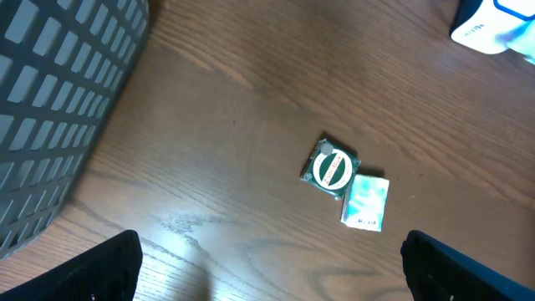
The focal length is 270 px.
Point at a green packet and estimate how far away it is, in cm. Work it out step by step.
Location: (363, 211)
Endpoints: (360, 228), (369, 176)
Apparent size = sqrt((369 - 360)**2 + (228 - 176)**2) = 53 px
Real size ~ 7.3 cm
Distance = focal length * real size / apparent size = 270 * 7.3 / 53 = 37.2 cm
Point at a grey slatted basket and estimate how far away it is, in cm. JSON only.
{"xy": [73, 41], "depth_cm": 21.0}
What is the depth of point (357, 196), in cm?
37.8
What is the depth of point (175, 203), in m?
0.376
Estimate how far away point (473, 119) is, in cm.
43.0
